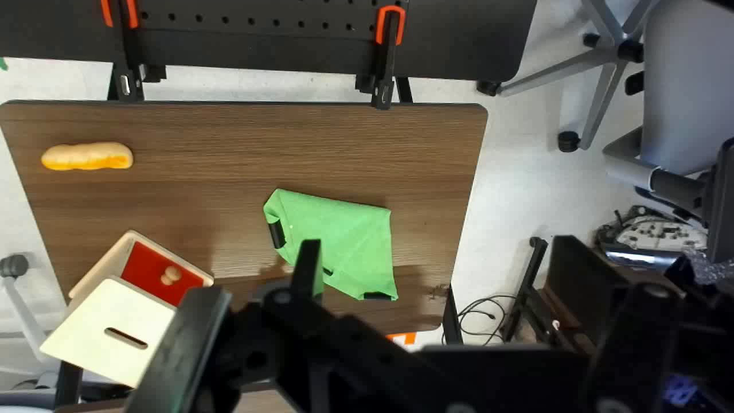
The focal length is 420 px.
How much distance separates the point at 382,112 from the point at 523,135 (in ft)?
3.583

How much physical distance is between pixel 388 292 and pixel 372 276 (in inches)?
1.75

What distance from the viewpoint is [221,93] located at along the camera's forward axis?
4.158ft

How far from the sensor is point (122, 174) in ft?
1.815

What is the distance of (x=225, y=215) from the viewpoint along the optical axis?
612 mm

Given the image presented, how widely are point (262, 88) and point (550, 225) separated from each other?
1.265 metres

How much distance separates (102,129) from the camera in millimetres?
521

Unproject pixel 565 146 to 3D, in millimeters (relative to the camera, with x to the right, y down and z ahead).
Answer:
(715, -219, 1516)

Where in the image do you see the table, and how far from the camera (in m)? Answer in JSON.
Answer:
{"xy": [229, 132], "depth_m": 0.550}

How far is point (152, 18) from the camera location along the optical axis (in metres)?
0.433

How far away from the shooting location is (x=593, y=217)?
1779 millimetres

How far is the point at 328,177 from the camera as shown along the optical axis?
609mm

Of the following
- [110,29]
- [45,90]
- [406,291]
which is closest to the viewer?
[110,29]

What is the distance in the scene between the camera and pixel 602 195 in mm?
1724

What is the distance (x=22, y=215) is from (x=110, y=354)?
1071 mm

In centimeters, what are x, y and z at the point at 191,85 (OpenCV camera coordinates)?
(-51.6, -35.9, 124.3)

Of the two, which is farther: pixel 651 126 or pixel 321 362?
pixel 651 126

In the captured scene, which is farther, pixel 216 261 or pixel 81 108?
pixel 216 261
